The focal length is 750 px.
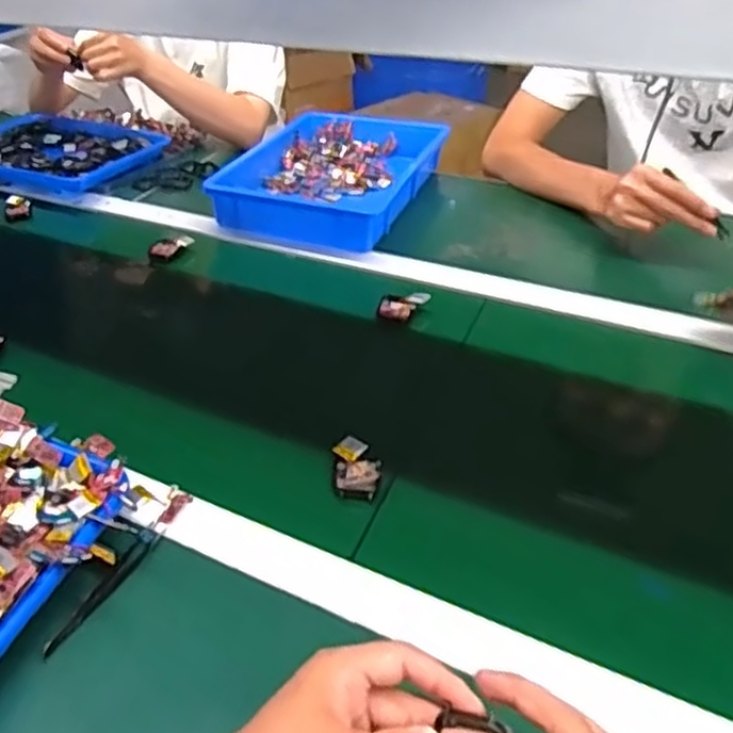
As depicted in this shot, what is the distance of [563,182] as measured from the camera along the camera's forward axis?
1004 millimetres

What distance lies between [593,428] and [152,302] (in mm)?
820

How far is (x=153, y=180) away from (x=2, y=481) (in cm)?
64.5

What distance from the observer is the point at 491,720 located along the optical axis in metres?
0.419

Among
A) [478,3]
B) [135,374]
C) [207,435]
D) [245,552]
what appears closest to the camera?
[478,3]

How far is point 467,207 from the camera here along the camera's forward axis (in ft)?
3.560

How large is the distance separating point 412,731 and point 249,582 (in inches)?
6.68

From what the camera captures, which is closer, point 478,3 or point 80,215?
point 478,3

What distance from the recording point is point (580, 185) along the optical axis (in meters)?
0.985

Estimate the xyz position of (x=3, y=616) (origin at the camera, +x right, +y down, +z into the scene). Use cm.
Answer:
(-22.6, 15.4, 47.0)

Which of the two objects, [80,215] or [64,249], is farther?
[64,249]

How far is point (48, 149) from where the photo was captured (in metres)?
1.091

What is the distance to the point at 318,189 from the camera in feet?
3.353

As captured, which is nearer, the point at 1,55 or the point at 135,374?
the point at 1,55

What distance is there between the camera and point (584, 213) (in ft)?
3.253

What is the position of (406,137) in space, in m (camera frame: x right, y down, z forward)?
(0.061, -0.352, 1.136)

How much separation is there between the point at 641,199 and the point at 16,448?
70.7cm

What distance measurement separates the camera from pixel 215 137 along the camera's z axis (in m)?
1.180

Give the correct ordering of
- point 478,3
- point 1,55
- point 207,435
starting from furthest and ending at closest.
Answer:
point 1,55 → point 207,435 → point 478,3

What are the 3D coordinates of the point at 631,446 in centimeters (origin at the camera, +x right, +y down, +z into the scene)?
(37.4, 10.4, 120.9)

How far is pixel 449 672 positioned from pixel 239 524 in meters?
0.212

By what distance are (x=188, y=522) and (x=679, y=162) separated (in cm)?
87.0

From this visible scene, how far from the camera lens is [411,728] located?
0.428 meters
